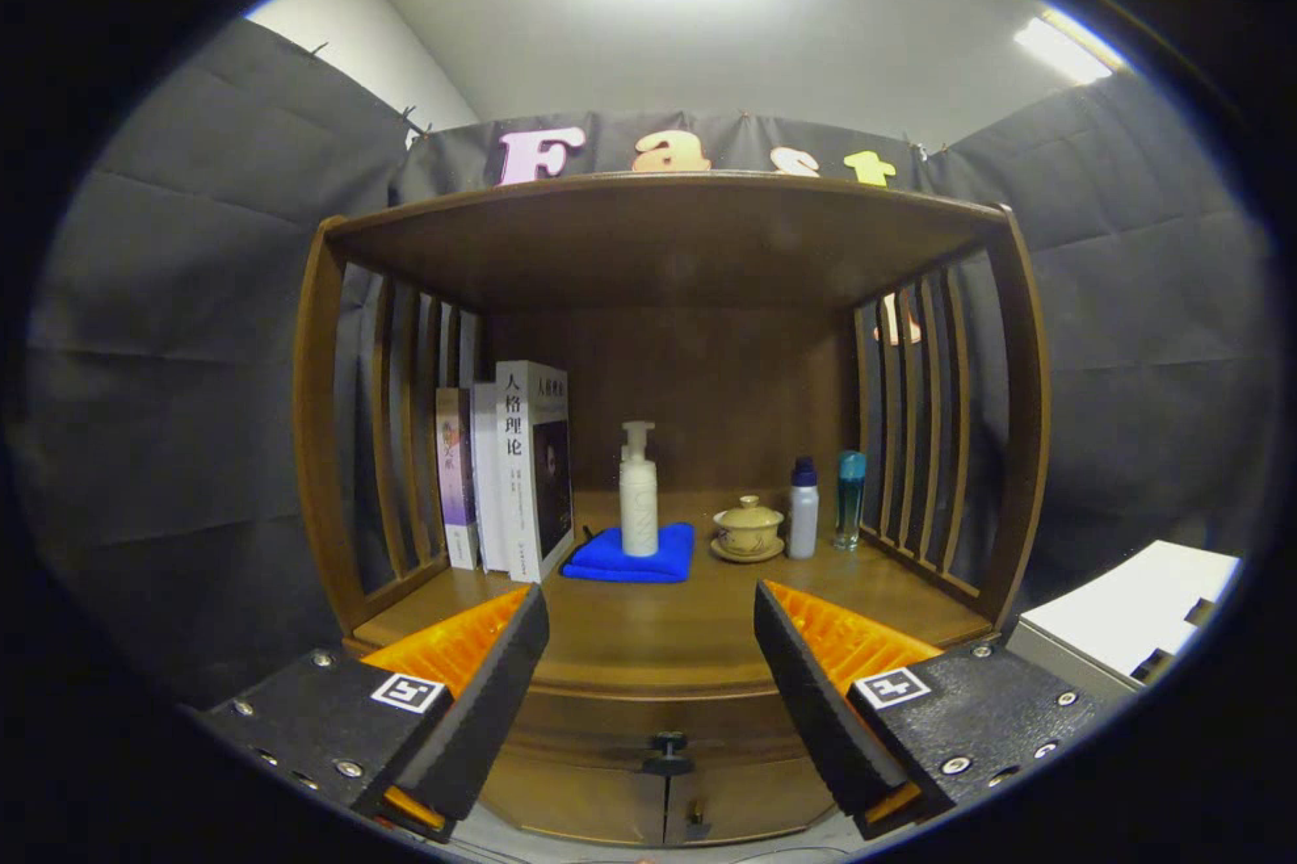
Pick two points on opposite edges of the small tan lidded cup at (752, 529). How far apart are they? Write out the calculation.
Real size ≈ 7.5 cm
Edge pixels: (714, 529), (779, 529)
Size in pixels = 779 − 714 = 65 px
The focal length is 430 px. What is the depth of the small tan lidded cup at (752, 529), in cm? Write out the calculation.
Distance from the camera = focal length × real size / size in pixels = 430 × 7.5 / 65 = 49.6 cm
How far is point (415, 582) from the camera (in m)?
0.36
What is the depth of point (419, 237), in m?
0.28
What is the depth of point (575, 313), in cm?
58.4
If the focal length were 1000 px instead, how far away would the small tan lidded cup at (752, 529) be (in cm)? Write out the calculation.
Distance from the camera = focal length × real size / size in pixels = 1000 × 7.5 / 65 = 115.4 cm
